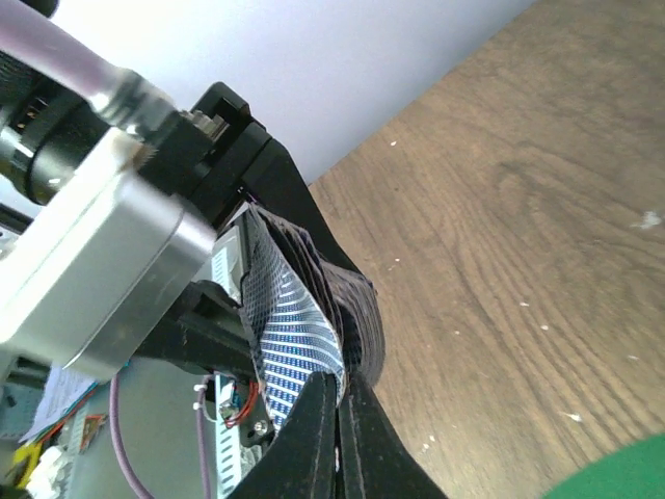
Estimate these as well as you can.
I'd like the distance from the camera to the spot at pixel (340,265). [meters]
About 0.163 m.
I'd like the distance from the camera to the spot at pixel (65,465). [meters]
About 0.658 m.
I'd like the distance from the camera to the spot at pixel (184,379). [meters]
About 0.586 m.
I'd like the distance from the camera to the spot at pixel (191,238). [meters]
About 0.086 m.
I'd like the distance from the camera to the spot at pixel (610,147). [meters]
About 0.363 m.
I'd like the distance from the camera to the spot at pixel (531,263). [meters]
About 0.356 m.
